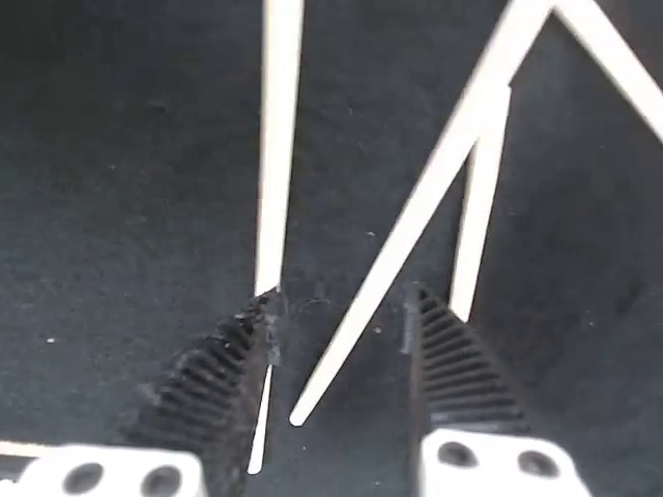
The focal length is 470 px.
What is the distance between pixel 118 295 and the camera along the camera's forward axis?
13.2 centimetres

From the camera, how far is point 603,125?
0.410 feet

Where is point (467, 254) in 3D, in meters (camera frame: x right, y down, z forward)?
(0.041, 0.004, 0.135)

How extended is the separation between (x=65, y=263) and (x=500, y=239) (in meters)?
0.121

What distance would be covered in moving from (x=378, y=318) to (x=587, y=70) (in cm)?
8.6

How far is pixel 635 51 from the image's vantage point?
11.8 centimetres

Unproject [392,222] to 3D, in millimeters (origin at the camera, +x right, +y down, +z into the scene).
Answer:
(18, -5, 130)

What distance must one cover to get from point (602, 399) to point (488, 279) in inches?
2.53

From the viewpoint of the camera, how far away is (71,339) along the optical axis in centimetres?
13.6

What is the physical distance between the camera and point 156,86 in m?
0.114

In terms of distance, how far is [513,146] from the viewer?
125mm

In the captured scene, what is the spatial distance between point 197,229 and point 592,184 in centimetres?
10.9

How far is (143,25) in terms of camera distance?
0.359 ft

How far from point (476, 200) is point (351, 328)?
0.170ft

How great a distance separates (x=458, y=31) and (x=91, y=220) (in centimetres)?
10.4

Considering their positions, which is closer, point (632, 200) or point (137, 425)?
point (137, 425)

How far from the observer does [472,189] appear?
0.128 m

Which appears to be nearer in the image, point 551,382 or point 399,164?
point 399,164

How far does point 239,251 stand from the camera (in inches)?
5.13

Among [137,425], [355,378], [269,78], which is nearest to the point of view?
[137,425]

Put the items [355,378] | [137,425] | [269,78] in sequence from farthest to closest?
[355,378] → [269,78] → [137,425]

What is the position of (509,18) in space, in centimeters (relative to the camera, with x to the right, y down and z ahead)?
(4.4, -5.4, 11.3)

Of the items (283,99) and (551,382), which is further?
(551,382)
